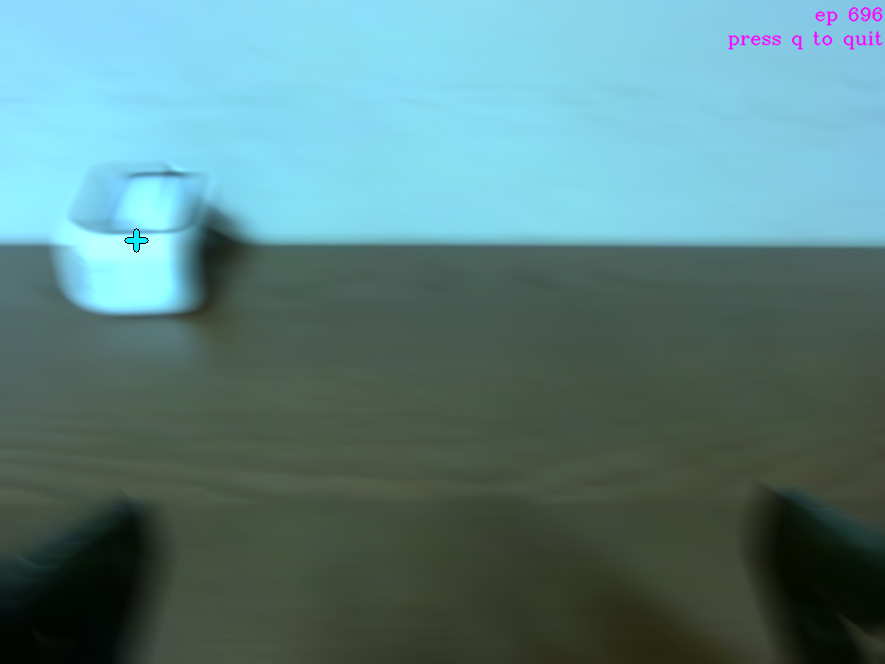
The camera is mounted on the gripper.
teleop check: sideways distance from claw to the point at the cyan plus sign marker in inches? 9.5 left
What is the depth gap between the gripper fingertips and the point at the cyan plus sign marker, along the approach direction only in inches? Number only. 14.5
